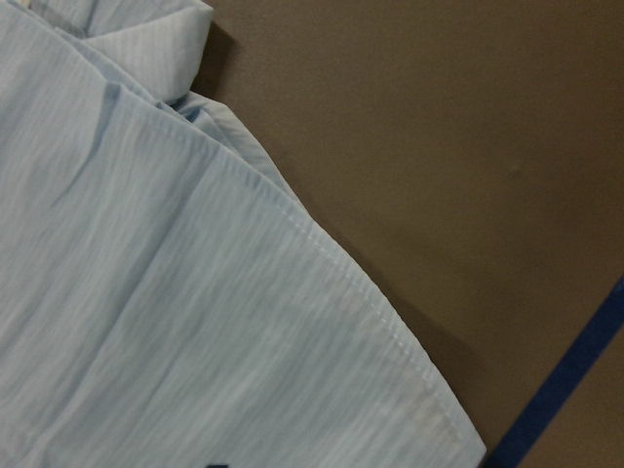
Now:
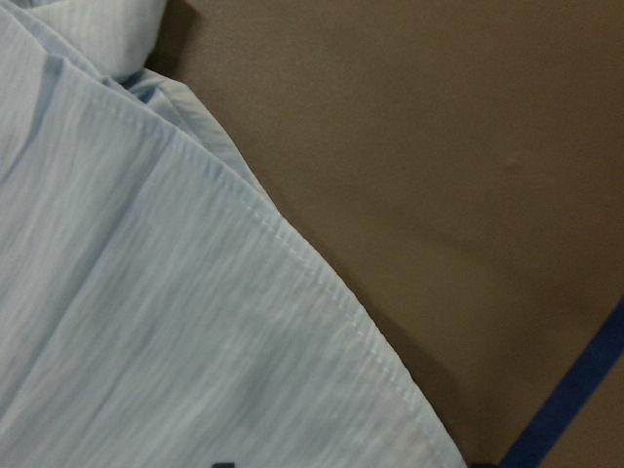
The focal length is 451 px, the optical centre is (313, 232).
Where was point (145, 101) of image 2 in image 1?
[192, 121]
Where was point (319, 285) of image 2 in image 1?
[347, 279]
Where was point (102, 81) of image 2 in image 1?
[156, 105]
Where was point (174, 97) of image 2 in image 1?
[216, 117]
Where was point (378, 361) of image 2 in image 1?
[400, 344]
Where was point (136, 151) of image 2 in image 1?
[184, 165]
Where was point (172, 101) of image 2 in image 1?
[214, 120]
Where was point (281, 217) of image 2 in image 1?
[312, 220]
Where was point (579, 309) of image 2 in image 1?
[576, 297]
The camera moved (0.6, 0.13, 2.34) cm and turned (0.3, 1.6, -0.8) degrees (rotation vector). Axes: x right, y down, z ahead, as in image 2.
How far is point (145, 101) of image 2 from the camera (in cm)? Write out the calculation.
Same point in image 1: (192, 121)
Lens distortion: small
Without the rotation = (192, 121) rotated by (-0.3, -1.6, 0.8) degrees = (180, 121)
Disparity in x = 180 - 145 = 35 px
Pixels from centre = 180 - 313 = -133 px
Depth = (focal length · move right - pixels from centre · move ahead) / disparity = (451 · 0.6 - (-133) · 2.34) / 35 = (270.6 - (-311.22)) / 35 = 581.82 / 35 = 16.6 cm
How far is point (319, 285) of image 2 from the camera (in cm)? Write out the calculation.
Same point in image 1: (347, 279)
Lens distortion: small
Without the rotation = (347, 279) rotated by (-0.3, -1.6, 0.8) degrees = (334, 282)
Disparity in x = 334 - 319 = 15 px
Pixels from centre = 334 - 313 = 21 px
Depth = (focal length · move right - pixels from centre · move ahead) / disparity = (451 · 0.6 - 21 · 2.34) / 15 = (270.6 - 49.14) / 15 = 221.46 / 15 = 14.8 cm
